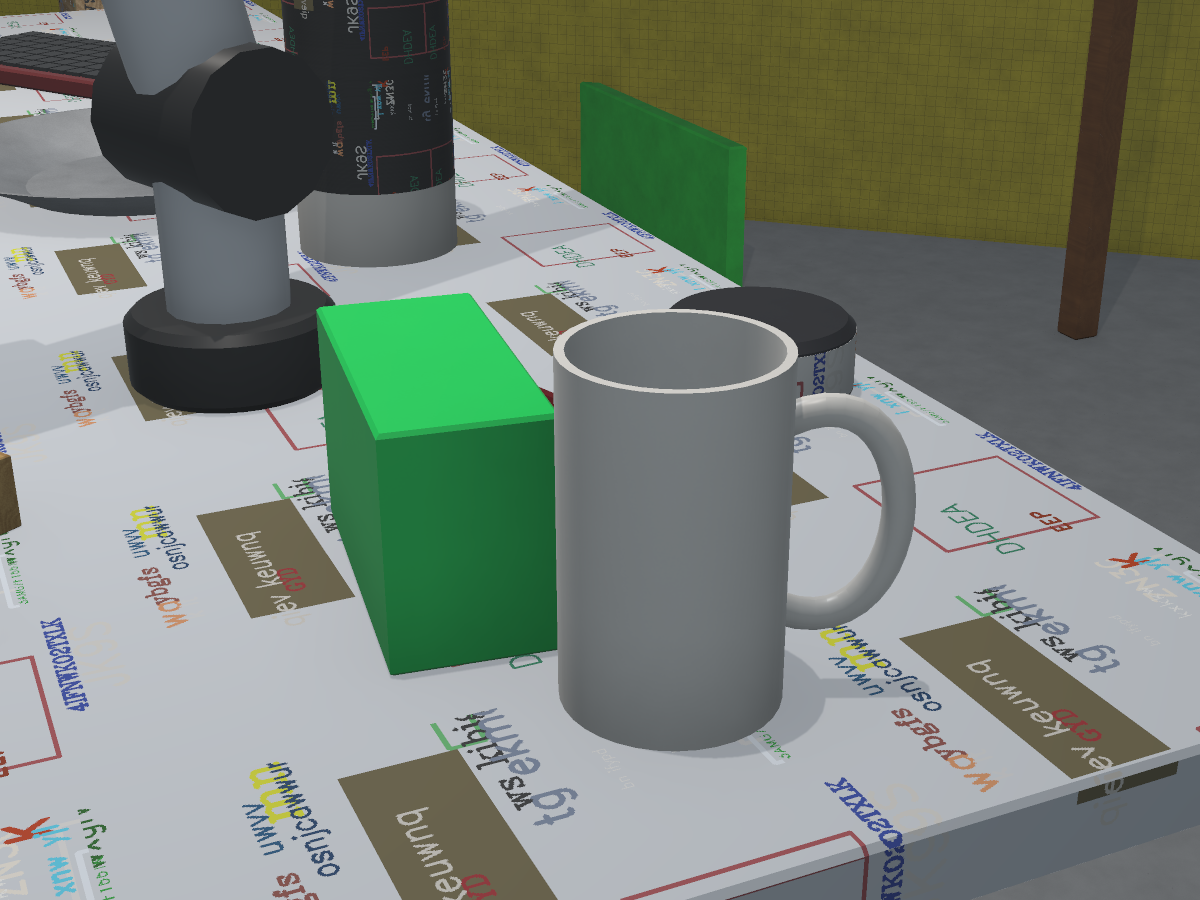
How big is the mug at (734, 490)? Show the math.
Real size ≈ 12.4 cm
Edges: (732, 314), (739, 739)
Apparent size = √((739 - 732)² + (739 - 314)²) = 425 px
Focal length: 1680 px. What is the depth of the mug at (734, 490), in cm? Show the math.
Depth = focal length · real size / apparent size = 1680 · 12.4 / 425 = 49.0 cm
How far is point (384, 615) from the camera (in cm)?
51.4
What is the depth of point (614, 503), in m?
0.455
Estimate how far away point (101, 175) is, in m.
1.075
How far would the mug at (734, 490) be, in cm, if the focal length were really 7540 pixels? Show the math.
Depth = focal length · real size / apparent size = 7540 · 12.4 / 425 = 220.0 cm
